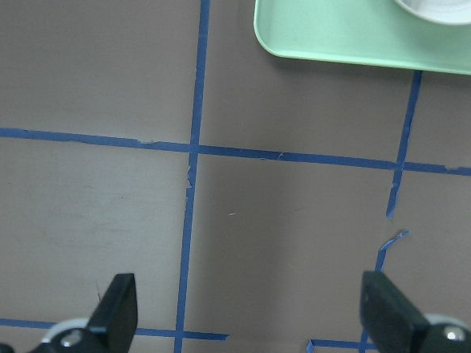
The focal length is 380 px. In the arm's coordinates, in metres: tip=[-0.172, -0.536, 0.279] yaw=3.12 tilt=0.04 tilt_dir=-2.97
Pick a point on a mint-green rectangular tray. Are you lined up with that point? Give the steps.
Mint-green rectangular tray: pixel (371, 32)
Where the gripper would land: (225, 177)
Gap right in the picture ≈ 0.159 m
Gap up in the picture ≈ 0.155 m
Picture right, in the arm's axes = (cos(yaw), sin(yaw)) = (cos(3.12), sin(3.12)) = (-1.000, 0.022)
Picture up, in the arm's axes = (-sin(yaw), cos(yaw)) = (-0.022, -1.000)
Move = gap right × picture right + gap up × picture up = 0.159 × (-1.000, 0.022) + 0.155 × (-0.022, -1.000) = (-0.162, -0.152) m
Target = tip + move = (-0.172, -0.536) + (-0.162, -0.152) = (-0.334, -0.688) m
Distance to move = √((-0.162)² + (-0.152)²) = 0.222 m
Lined up (within 0.02 m)? 0.222 ≥ 0.02, so no
